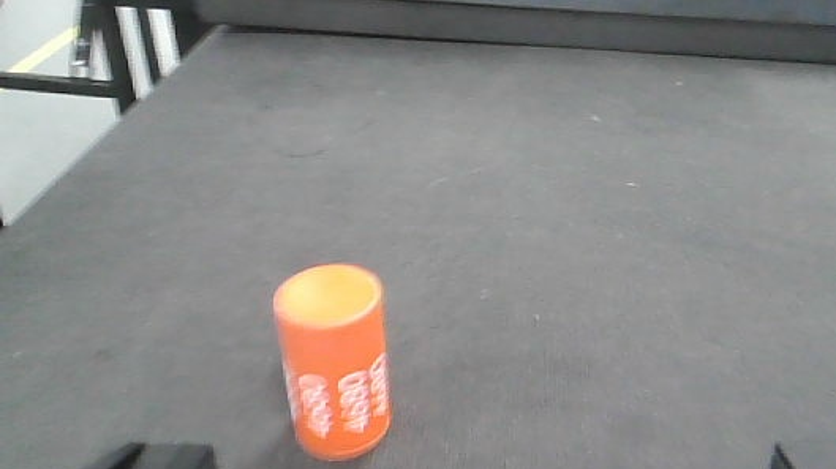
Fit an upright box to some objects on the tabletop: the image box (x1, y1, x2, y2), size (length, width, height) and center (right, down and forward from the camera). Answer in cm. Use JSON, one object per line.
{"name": "orange cylindrical can", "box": [273, 264, 392, 460], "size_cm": [4.4, 4.1, 7.9], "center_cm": [-3.7, 6.1, 35.6]}

